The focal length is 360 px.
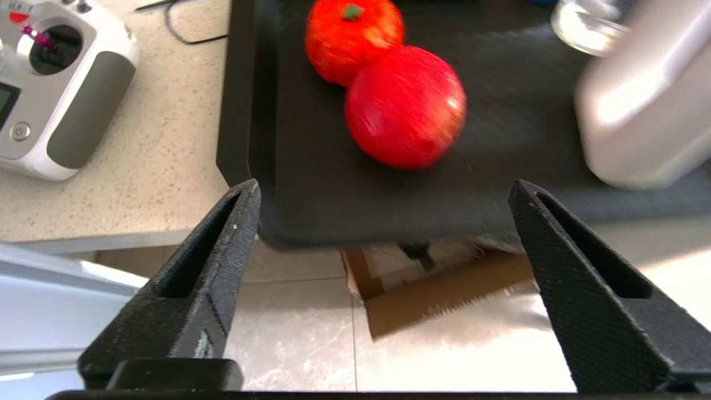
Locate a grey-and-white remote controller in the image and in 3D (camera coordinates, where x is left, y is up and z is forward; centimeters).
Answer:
(59, 87), at (25.4, 9.6, 31.2)

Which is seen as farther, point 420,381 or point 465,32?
point 420,381

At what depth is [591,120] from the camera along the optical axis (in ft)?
0.89

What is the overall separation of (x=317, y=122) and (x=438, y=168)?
0.11 m

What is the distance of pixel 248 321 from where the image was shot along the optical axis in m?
1.07

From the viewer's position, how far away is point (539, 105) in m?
0.30

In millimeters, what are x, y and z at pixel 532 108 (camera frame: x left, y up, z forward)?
(-149, 77, 303)

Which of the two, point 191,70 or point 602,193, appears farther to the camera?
point 191,70

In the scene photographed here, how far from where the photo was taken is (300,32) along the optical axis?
14.45 inches

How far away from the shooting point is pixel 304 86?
0.34 meters

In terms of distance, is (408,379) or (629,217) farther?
(408,379)

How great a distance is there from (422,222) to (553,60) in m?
0.19

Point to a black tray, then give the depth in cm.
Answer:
(311, 188), 30.1 cm

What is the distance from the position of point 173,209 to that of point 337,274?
823 mm

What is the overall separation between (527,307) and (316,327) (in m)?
0.61

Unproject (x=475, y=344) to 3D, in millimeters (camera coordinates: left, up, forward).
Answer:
(-338, -403, 1015)

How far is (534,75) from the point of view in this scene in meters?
0.31

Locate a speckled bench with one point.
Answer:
[137, 184]

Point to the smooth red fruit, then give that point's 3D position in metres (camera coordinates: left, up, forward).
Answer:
(406, 108), at (-0.034, 0.062, 0.245)

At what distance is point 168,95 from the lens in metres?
0.37

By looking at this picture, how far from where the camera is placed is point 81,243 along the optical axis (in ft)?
1.05
